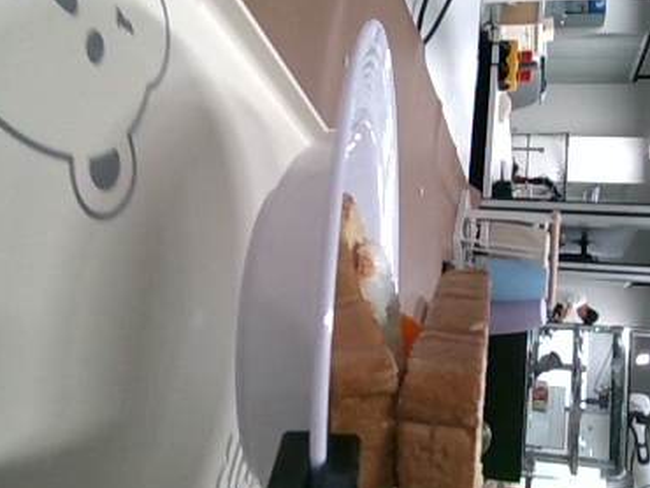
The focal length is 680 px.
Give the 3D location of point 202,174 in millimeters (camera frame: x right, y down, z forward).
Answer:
(-52, -30, 294)

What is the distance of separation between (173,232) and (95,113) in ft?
0.21

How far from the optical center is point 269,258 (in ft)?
0.58

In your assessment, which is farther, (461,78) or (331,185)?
(461,78)

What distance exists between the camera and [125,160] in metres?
0.24

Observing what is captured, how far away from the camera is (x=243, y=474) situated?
350 millimetres

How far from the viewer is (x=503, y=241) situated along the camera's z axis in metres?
1.22

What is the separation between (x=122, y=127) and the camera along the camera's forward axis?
0.778 ft

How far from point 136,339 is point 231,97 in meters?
0.12

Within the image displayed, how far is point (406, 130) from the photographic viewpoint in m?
0.72

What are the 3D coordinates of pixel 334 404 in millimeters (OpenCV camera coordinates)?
(3, 41, 175)

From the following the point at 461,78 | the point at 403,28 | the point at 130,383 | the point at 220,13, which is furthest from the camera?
the point at 461,78

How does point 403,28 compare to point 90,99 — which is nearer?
point 90,99

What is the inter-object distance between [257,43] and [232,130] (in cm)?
4.5

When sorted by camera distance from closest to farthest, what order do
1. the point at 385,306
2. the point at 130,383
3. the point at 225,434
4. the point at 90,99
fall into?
the point at 385,306 → the point at 90,99 → the point at 130,383 → the point at 225,434

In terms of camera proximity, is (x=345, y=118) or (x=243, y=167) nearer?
(x=345, y=118)

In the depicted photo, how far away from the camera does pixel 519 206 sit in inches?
51.94

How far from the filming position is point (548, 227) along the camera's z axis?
1218 mm

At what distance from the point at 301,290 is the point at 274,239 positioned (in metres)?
0.02

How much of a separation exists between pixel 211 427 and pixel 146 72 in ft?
0.53

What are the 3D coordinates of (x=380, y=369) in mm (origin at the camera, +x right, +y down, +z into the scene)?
(14, 31, 169)

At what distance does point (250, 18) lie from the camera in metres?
0.31

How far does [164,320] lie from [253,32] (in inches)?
5.50
